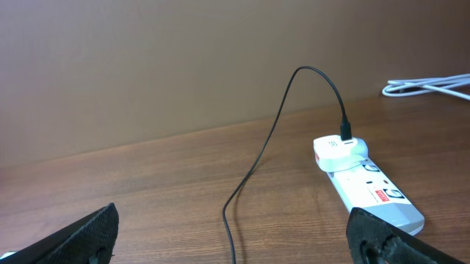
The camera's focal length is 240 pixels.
What left-right shift would put the TCP in line with the socket at column 371, row 186? Round it.
Right: 7 inches.
